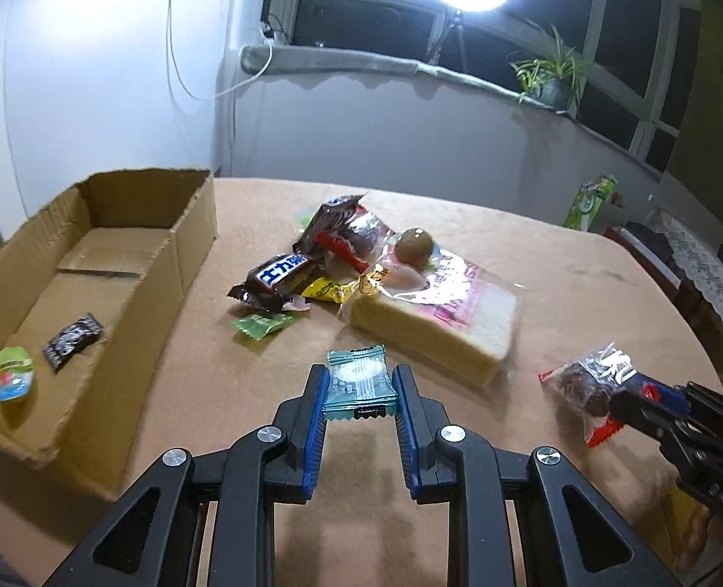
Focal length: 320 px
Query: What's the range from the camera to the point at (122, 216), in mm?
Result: Maybe 253 millimetres.
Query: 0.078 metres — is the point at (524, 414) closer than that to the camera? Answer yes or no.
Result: no
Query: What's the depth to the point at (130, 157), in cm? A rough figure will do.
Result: Roughly 33 centimetres from the viewpoint.
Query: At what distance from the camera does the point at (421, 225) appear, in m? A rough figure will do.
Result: About 0.35 metres.
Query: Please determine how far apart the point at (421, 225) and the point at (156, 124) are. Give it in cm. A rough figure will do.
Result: Estimated: 43 centimetres.
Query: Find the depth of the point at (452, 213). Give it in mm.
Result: 391 millimetres.
